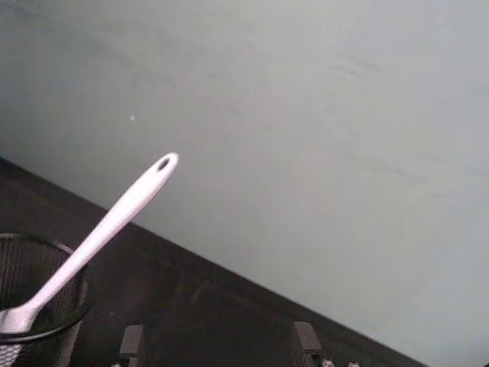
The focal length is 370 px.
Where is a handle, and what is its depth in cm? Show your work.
Position in the image: (135, 198)
Opposite edges: (28, 305), (178, 155)
Apparent size = sqrt((178 - 28)^2 + (305 - 155)^2) = 212 px
True size: about 13.9 cm
Distance from the camera = focal length * true size / apparent size = 370 * 13.9 / 212 = 24.3 cm
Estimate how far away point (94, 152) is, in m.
0.828
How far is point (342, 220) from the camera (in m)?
0.714
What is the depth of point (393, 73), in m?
0.606
